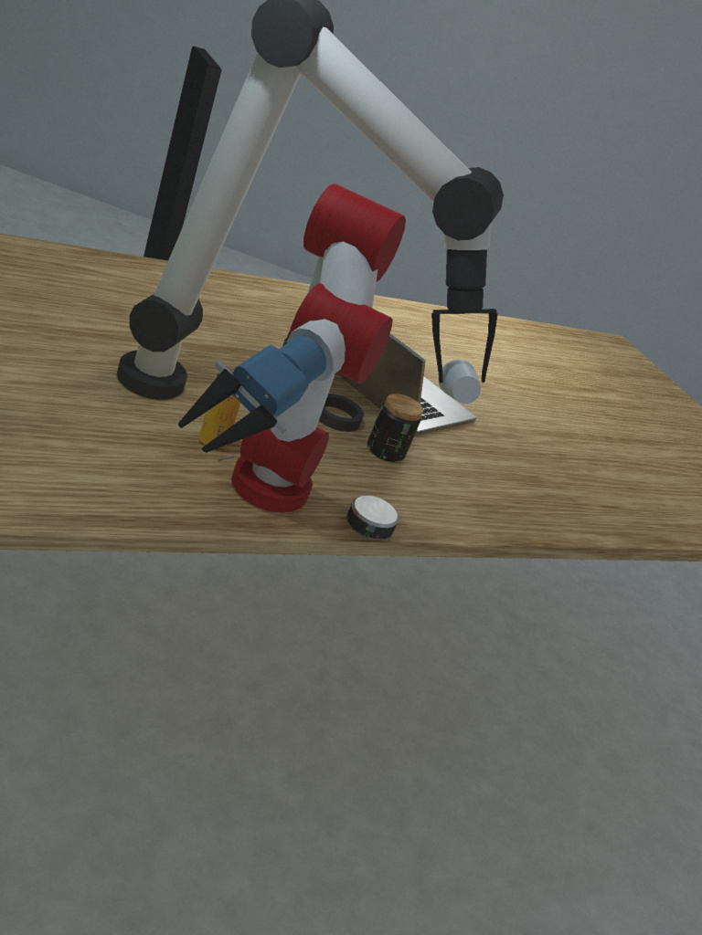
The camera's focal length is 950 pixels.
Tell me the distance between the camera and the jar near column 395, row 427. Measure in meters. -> 1.78m.
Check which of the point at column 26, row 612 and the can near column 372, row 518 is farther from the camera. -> The point at column 26, row 612.
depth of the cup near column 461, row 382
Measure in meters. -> 1.56m.
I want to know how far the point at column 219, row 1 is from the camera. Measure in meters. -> 4.23m.
